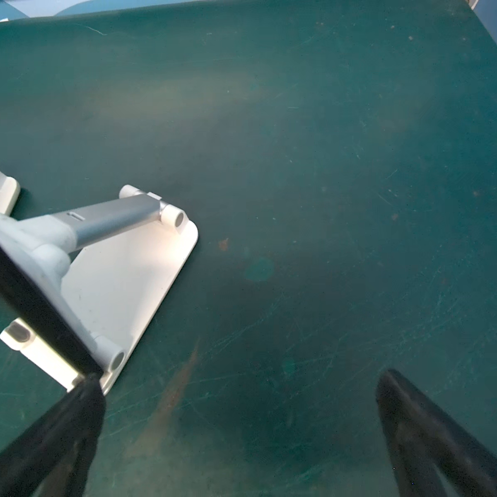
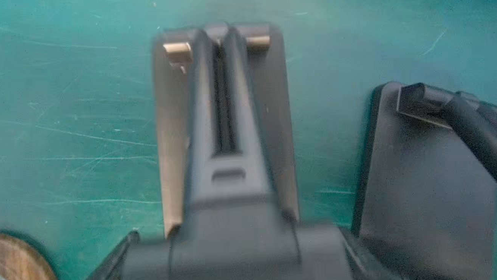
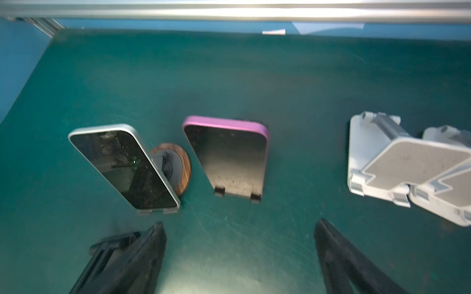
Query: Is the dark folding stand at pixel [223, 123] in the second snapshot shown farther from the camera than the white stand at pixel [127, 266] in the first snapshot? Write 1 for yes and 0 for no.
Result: 0
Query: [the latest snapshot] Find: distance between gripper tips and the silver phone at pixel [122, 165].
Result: 17.1 centimetres
